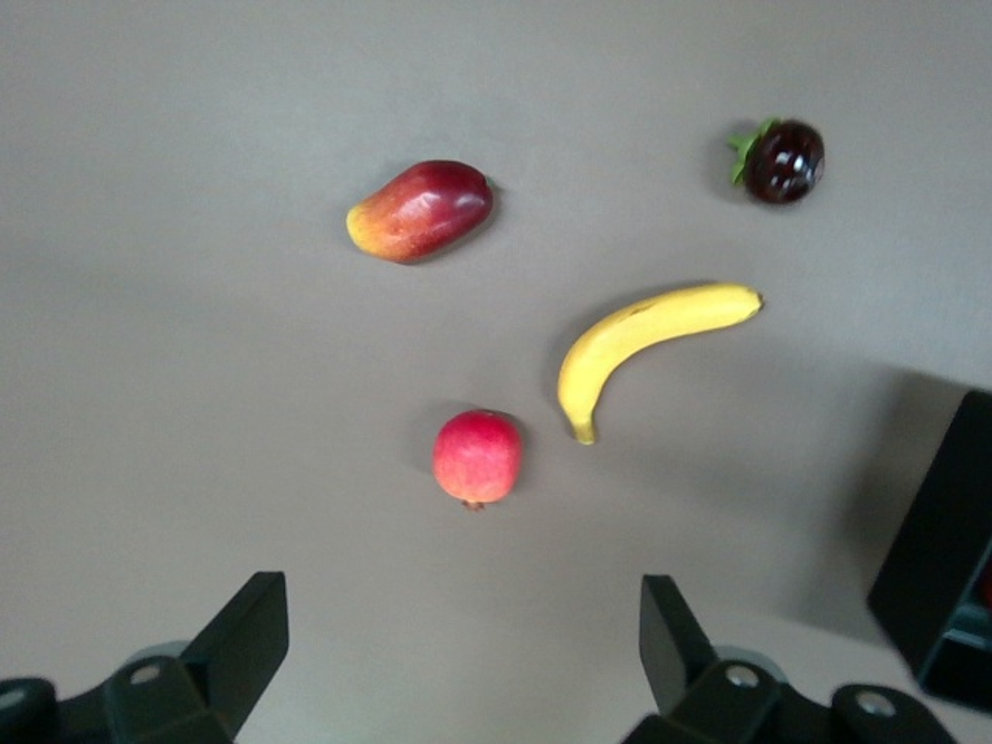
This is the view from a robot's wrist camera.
Which side of the banana, left or right in the camera view, faces away from the apple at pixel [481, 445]? Answer: right
After a quarter turn counterclockwise, is the apple below or above the banana? Answer: below
If this image loads line by line from the top down, which of the banana or the apple appears on screen first? Answer: the banana
